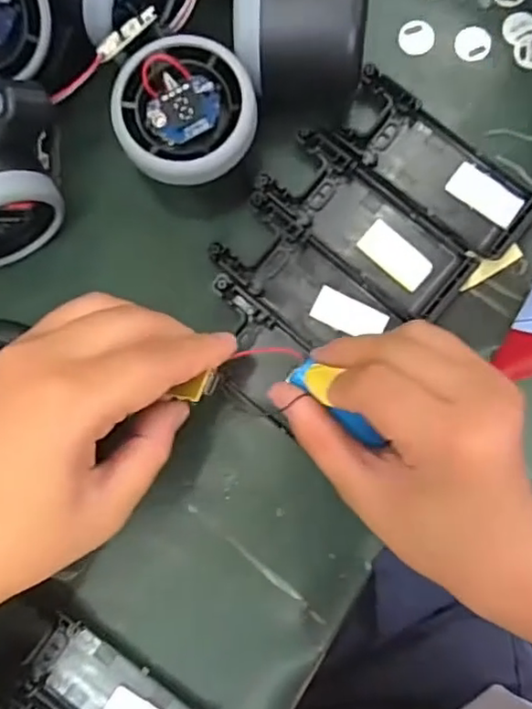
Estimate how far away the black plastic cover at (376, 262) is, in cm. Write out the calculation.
Edges: (299, 138), (461, 284)
Actual size ≈ 10.1 cm
Size in the image = √((461 − 299)² + (284 − 138)²) = 218 px
Focal length ≈ 620 px
Depth = focal length × actual size / size in the image = 620 × 10.1 / 218 = 28.7 cm
